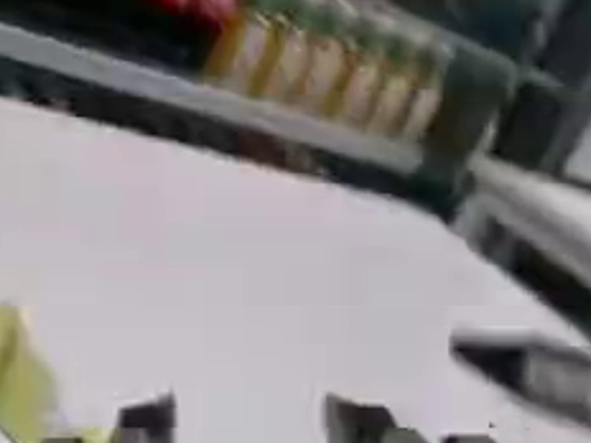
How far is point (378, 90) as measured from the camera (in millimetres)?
1418

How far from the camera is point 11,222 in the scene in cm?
43.1

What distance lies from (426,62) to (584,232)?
42.0cm

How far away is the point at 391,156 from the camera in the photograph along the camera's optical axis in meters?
1.475

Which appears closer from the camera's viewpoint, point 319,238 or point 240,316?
point 240,316

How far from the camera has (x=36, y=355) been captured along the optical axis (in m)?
0.332

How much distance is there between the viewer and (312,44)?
4.318 feet

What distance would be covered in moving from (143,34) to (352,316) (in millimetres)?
770

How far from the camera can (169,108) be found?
1.457 metres

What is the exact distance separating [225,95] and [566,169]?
1610 mm

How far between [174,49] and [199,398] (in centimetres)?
92.8

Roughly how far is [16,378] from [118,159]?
12.22 inches

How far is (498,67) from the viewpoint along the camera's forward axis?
4.711 feet

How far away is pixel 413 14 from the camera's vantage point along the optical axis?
5.766 ft

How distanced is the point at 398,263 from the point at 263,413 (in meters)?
0.322

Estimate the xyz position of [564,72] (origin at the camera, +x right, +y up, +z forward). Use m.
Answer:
(0.782, 0.440, 2.569)

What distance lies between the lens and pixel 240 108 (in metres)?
1.271

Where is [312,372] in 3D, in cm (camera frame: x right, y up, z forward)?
(0.7, -7.8, 43.6)

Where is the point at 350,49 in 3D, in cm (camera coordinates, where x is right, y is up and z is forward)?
(8.4, 27.7, 136.8)
